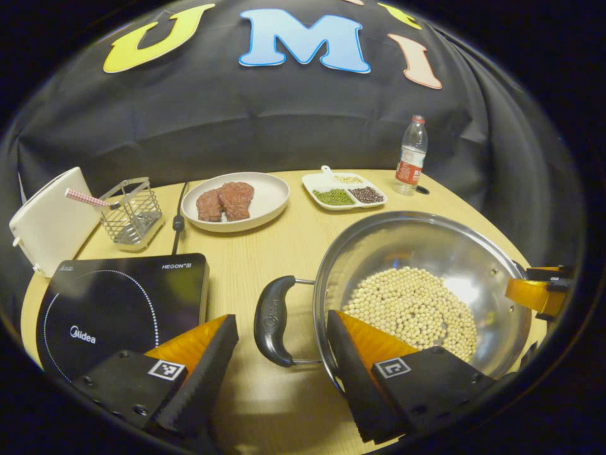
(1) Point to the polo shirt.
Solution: Polo shirt not found.
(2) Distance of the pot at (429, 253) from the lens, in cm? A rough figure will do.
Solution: 24 centimetres.
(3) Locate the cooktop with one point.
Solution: (120, 307)
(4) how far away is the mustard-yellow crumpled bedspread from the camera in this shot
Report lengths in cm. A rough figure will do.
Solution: No mustard-yellow crumpled bedspread in view.
